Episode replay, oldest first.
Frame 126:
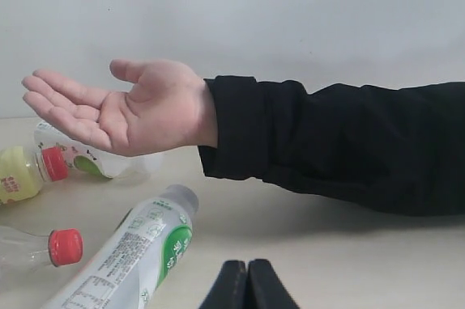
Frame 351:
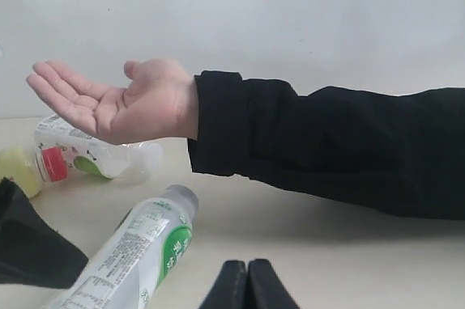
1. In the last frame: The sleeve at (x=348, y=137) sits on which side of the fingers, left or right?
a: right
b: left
a
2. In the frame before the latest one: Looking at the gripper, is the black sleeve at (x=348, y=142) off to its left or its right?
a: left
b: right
b
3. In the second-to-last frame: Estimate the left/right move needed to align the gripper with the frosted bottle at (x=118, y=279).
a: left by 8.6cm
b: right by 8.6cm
a
